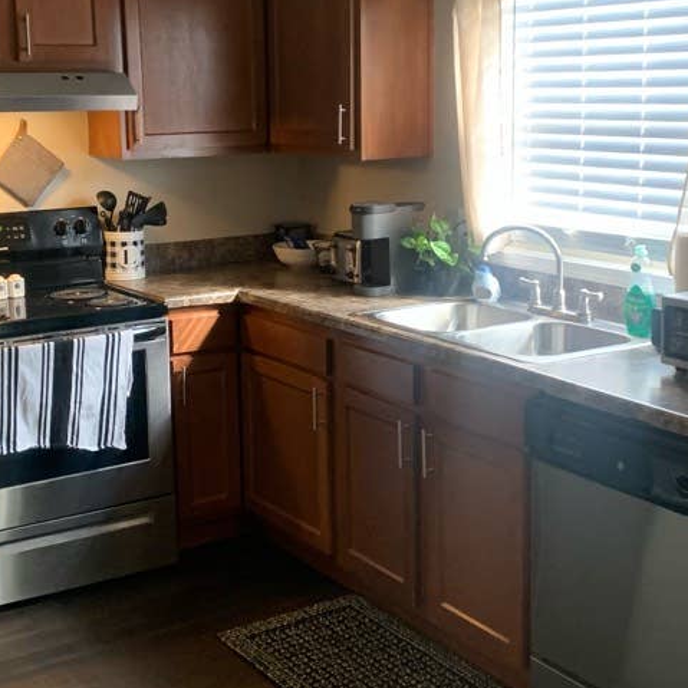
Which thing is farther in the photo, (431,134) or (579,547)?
(431,134)

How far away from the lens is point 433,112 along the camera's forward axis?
4.06 m

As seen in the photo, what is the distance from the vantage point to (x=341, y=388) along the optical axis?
3.63m

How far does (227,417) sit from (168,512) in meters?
0.38

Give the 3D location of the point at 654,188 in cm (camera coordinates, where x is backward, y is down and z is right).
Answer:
(-334, -44, 87)

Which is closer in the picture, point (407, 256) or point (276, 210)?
point (407, 256)

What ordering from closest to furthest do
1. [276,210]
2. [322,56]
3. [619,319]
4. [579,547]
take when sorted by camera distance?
1. [579,547]
2. [619,319]
3. [322,56]
4. [276,210]

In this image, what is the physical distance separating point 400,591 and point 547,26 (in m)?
1.75

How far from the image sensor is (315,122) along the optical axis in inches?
164

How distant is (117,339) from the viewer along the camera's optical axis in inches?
146

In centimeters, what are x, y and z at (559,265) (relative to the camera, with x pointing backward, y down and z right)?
(-346, -23, 62)

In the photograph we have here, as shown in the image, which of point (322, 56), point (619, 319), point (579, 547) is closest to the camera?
point (579, 547)

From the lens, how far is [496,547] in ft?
10.2

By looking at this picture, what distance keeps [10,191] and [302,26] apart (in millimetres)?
1183

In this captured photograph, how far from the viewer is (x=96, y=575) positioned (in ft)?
12.7

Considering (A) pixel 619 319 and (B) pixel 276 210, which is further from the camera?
(B) pixel 276 210

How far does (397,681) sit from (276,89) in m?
2.18

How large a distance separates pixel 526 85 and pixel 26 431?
187cm

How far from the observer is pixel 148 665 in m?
3.39

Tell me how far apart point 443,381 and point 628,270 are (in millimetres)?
676

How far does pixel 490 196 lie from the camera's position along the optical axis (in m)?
3.83

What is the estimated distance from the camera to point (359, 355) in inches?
138

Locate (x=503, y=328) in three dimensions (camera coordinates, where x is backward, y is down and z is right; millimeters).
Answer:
(-3473, -47, 463)
